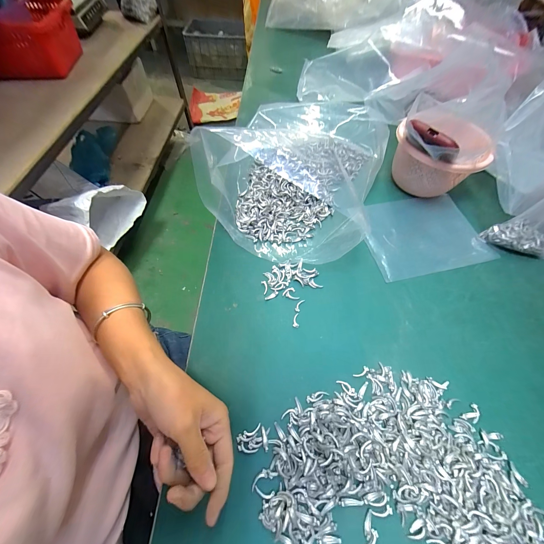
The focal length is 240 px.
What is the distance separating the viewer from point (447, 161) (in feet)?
1.175

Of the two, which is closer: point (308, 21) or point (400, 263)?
point (400, 263)

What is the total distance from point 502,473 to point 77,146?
1.509 metres

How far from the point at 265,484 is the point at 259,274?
0.233 meters

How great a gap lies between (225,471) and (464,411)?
0.878 ft

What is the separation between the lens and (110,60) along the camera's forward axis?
3.325ft

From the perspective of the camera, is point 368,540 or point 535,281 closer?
point 368,540

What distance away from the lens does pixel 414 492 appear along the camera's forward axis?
232 millimetres

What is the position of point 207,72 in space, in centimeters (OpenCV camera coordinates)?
(-55.7, -172.4, 207.6)

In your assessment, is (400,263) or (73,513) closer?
(73,513)

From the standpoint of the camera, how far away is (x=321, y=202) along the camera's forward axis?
415 mm

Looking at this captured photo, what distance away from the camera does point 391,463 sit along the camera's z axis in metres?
0.240

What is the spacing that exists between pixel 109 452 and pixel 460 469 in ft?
1.152

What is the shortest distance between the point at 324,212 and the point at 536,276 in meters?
0.336

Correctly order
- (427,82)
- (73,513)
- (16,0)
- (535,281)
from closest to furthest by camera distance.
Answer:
1. (73,513)
2. (535,281)
3. (427,82)
4. (16,0)

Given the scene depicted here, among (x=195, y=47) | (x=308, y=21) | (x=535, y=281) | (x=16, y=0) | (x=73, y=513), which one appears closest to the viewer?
(x=73, y=513)

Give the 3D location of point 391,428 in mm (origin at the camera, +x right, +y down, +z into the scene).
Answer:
(128, 167, 257)

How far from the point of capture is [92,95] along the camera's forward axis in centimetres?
94.7

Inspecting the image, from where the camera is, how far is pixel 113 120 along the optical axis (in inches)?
58.60

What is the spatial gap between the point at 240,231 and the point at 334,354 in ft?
0.752

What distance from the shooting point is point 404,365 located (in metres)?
0.296

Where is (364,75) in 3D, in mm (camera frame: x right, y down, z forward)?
(230, -487, 597)

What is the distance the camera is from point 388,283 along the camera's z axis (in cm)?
35.3
